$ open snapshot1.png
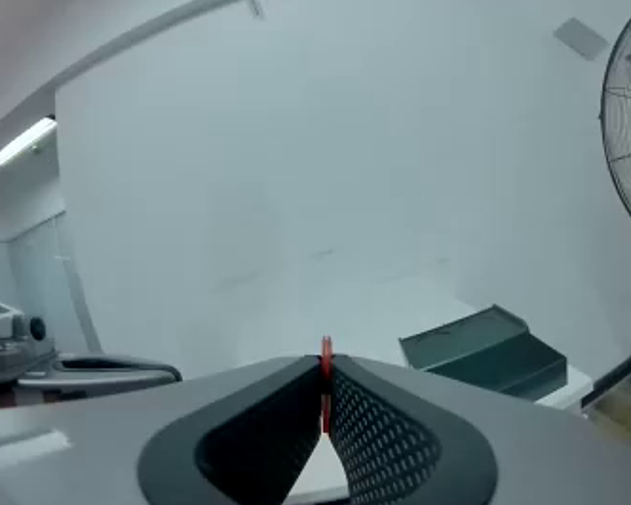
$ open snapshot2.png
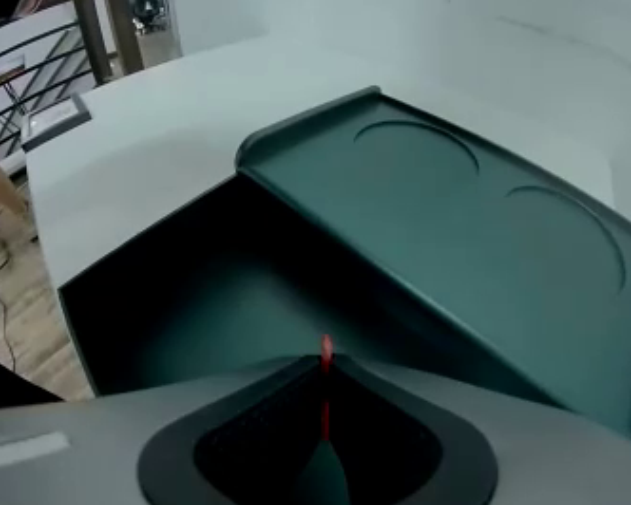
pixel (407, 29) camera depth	16.3 in
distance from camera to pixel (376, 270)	4.9 in
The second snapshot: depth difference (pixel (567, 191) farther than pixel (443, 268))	1.0 in
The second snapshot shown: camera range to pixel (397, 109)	8.0 in
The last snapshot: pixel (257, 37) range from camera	26.1 in
